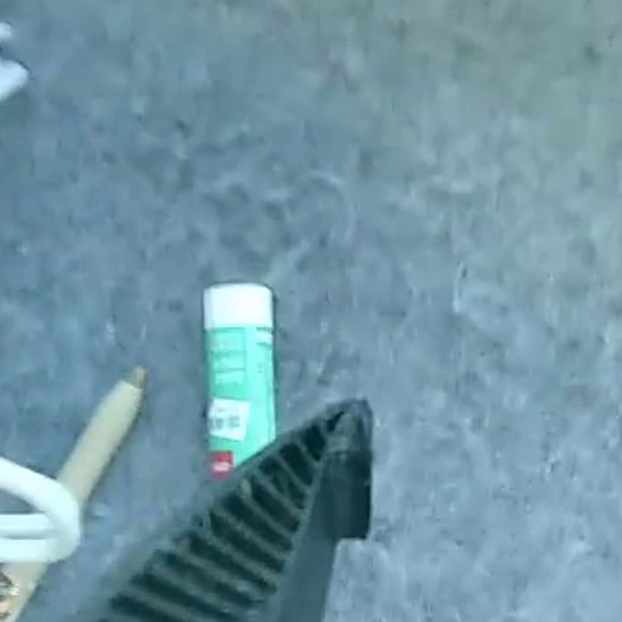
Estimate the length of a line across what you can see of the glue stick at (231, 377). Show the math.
Real span ≈ 1.9 cm
Endpoints: (207, 377), (274, 377)
Span in pixels = 274 - 207 = 67 px
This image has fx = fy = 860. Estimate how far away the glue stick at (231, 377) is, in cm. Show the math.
Distance from the camera = focal length · real span / span in pixels = 860 · 1.9 / 67 = 24.4 cm
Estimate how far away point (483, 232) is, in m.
0.272
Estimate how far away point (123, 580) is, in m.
0.089
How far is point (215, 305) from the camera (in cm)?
25.3
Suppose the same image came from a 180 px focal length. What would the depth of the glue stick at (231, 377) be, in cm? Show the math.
Distance from the camera = focal length · real span / span in pixels = 180 · 1.9 / 67 = 5.1 cm
